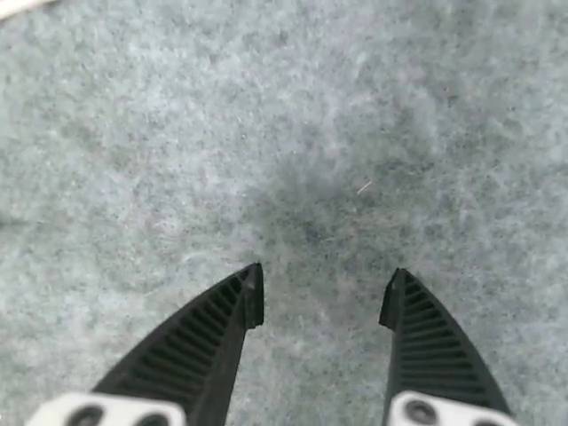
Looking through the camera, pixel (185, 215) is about one hundred thirty-five millimetres away.
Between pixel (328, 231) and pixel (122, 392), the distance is seventy-seven millimetres.
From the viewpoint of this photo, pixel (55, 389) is one hundred thirty-nine millimetres away.
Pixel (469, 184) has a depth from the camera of one hundred thirty millimetres.
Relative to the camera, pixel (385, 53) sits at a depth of one hundred twenty-nine millimetres.
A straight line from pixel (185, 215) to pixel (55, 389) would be seventy-six millimetres long.
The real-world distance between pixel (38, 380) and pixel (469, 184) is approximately one hundred sixty-one millimetres.
